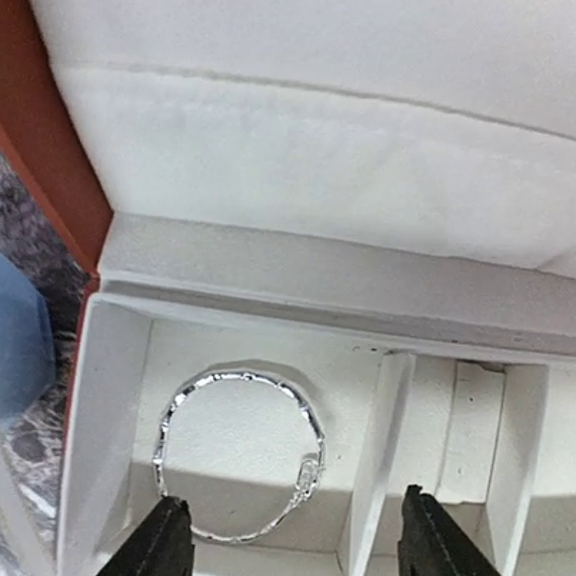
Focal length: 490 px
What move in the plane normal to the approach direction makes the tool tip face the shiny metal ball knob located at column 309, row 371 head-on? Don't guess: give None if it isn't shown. None
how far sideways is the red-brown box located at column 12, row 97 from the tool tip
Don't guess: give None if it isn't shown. Left: 5.2 centimeters
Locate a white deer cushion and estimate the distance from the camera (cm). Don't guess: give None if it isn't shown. None
